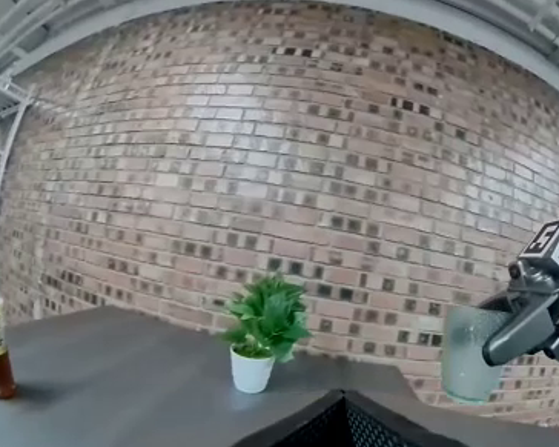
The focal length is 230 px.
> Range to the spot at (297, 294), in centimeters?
Its depth is about 54.3cm.
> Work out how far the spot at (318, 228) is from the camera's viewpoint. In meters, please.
It's roughly 0.788m from the lens.
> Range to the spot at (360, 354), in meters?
Around 0.685m.
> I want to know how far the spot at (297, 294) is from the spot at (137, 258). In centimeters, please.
Roughly 72.3cm.
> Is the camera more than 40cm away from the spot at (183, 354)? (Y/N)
Y.
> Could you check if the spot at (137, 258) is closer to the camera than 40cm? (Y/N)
N.
